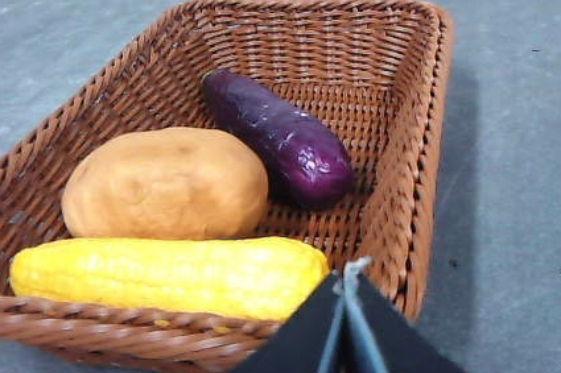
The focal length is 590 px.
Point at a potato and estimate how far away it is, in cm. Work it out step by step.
Pixel: (173, 183)
Opposite edges: (69, 180), (267, 184)
Size in pixels = √((267 - 69)² + (184 - 180)²) = 198 px
True size ≈ 8.6 cm
Distance = focal length × true size / size in pixels = 590 × 8.6 / 198 = 25.6 cm
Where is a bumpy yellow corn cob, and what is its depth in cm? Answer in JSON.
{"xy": [260, 277], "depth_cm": 21.7}
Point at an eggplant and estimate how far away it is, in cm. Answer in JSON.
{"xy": [305, 157], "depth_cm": 28.8}
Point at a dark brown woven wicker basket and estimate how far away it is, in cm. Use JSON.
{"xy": [363, 62], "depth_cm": 41.2}
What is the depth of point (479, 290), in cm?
28.0
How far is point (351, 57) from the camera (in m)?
0.412
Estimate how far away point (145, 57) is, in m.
0.365
